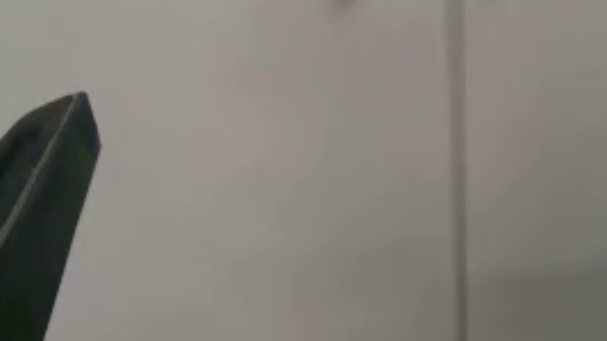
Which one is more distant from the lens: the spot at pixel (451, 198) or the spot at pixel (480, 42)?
The spot at pixel (451, 198)
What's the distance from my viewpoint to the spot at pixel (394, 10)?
Roughly 41.1 cm
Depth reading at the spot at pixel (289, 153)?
Roughly 49.6 cm
